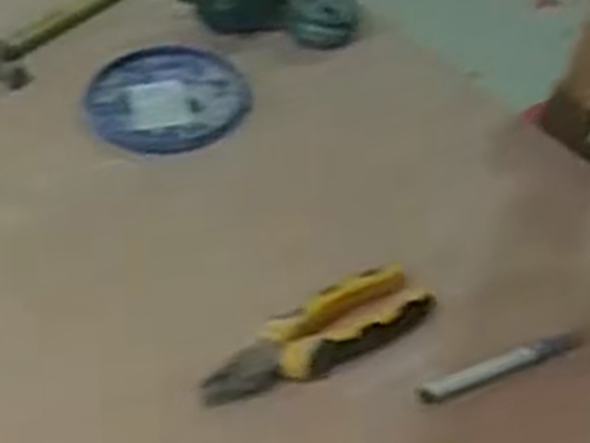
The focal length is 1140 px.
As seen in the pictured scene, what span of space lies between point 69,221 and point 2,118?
191 millimetres

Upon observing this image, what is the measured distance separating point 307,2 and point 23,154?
0.33m

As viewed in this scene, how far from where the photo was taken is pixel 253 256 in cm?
86.8

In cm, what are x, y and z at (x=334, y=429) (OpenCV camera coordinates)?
(2.7, 14.4, 79.4)

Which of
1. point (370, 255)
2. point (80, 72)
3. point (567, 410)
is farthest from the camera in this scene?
point (80, 72)

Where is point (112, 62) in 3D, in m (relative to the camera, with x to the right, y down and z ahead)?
(-0.178, -0.156, 1.104)

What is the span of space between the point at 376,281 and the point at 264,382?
0.417 feet

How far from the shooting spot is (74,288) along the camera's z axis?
0.85m

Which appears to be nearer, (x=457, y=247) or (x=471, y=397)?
(x=471, y=397)

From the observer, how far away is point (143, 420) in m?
0.79

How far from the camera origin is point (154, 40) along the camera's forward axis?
1.13 metres

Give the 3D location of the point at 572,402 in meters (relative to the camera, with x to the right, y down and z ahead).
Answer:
(0.190, 0.124, 0.805)

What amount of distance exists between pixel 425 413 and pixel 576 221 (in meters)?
0.23

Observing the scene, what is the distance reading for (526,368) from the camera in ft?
2.69

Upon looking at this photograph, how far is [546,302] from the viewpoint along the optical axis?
0.87 m

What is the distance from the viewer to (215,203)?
2.938 feet

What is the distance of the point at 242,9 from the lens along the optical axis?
1122 mm

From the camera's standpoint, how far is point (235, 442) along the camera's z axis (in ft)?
2.57

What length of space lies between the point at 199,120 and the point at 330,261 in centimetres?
23.3

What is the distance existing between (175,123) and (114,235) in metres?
0.20

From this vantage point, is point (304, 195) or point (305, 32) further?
point (305, 32)

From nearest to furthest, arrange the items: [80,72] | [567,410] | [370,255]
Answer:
[567,410], [370,255], [80,72]

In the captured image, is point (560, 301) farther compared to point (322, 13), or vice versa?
point (322, 13)
